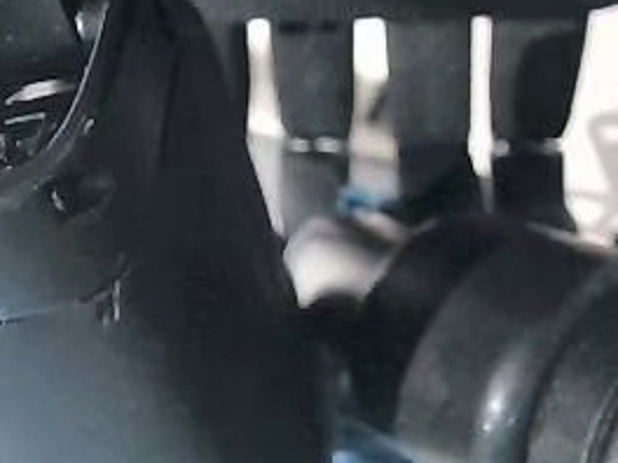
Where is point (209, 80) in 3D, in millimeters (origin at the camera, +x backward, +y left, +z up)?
(-72, 10, 15)

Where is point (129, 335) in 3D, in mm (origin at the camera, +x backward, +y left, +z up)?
(-65, 16, -10)

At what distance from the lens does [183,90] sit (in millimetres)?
68

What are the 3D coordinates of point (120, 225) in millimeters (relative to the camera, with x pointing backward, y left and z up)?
(-61, 16, 0)

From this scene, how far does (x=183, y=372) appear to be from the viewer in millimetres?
70

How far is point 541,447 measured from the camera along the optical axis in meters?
0.077

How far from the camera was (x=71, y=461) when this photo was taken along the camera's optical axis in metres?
0.071

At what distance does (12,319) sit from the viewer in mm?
62

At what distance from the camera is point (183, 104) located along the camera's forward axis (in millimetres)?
68

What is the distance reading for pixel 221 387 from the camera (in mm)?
74

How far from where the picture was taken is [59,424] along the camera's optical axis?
0.069 metres

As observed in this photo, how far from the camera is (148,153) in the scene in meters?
0.063
